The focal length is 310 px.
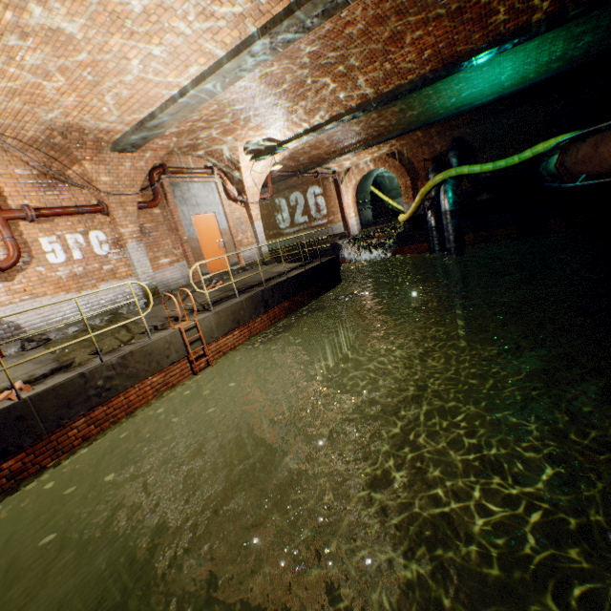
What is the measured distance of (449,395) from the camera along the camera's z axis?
10.6m

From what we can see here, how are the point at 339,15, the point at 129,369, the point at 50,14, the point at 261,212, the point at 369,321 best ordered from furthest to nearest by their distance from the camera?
the point at 261,212 → the point at 369,321 → the point at 129,369 → the point at 339,15 → the point at 50,14

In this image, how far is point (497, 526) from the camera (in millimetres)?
6293

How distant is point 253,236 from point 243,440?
7.89m

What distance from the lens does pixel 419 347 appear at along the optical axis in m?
14.7

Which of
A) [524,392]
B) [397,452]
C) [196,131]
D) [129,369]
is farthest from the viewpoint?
[524,392]

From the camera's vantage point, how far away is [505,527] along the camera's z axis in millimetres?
6250

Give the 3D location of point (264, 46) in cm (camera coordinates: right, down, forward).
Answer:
(-63, -404, 476)

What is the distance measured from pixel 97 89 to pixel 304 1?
12.6 ft

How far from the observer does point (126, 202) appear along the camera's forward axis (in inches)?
323

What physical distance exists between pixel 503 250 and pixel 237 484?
14.9 m

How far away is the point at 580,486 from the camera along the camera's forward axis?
6500 mm

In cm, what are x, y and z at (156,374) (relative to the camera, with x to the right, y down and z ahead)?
(-323, 150, 660)

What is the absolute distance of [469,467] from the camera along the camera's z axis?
7.91 metres

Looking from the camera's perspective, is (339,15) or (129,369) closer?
(339,15)

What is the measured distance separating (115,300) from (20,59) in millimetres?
5127

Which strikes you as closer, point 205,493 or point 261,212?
point 205,493

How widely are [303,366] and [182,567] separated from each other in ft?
20.6

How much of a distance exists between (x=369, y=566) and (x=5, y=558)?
621 centimetres

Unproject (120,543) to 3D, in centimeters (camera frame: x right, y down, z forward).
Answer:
(-351, 452, 580)

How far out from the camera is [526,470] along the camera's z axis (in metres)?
7.40

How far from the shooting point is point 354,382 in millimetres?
12242

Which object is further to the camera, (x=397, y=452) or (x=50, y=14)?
(x=397, y=452)
